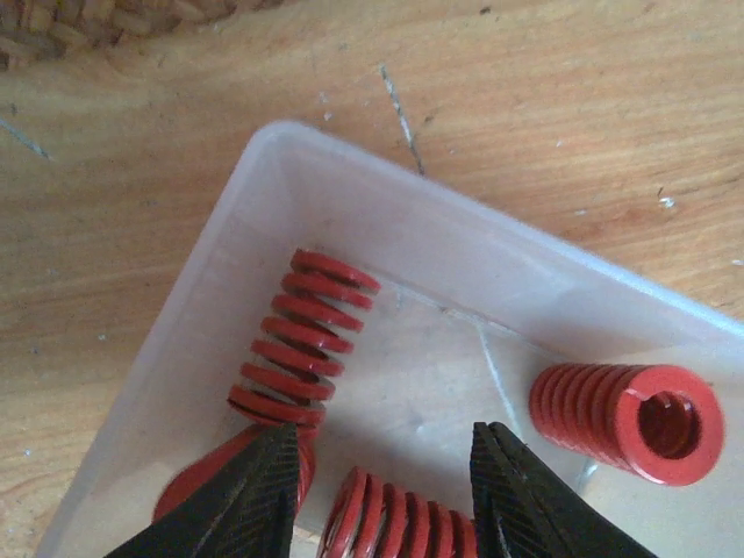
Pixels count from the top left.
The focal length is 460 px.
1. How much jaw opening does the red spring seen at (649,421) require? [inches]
approximately 1.1 in
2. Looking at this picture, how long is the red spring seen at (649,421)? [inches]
approximately 2.2 in
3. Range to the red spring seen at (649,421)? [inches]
approximately 4.8 in
